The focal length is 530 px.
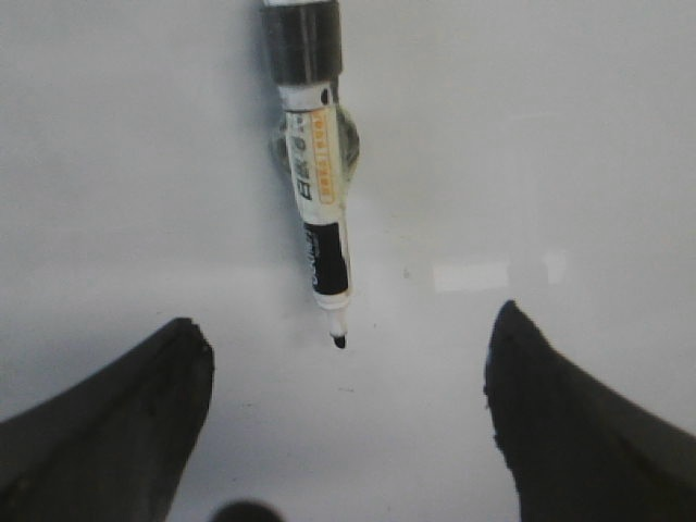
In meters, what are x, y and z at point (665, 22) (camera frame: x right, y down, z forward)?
(0.109, -0.074, 0.185)

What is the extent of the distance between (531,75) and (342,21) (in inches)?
2.74

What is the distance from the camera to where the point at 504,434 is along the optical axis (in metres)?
0.106

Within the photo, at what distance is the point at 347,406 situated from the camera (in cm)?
26.8

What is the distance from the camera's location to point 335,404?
267mm

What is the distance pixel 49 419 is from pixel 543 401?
0.076 meters

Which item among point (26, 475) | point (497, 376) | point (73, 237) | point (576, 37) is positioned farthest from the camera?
point (73, 237)

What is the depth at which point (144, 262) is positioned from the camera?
0.704 feet

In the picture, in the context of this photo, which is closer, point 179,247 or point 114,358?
point 179,247

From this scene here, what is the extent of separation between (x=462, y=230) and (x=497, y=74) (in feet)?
0.206

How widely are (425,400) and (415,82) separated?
0.162 meters

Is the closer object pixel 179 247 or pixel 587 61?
pixel 587 61

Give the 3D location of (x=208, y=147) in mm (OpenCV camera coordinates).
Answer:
(-51, -32, 193)

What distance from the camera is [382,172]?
0.203 m

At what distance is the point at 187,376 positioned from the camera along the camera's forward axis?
10.6cm

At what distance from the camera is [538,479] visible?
0.092 m

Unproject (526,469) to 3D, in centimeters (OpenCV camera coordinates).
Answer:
(3.2, 4.1, 9.6)

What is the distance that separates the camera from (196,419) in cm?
11.1

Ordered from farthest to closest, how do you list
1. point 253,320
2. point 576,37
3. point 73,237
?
point 253,320 > point 73,237 > point 576,37

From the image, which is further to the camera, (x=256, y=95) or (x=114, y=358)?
(x=114, y=358)

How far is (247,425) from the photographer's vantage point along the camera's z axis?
0.269 m

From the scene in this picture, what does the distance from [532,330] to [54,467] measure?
0.082 m

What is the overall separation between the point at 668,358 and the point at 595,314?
0.055 m
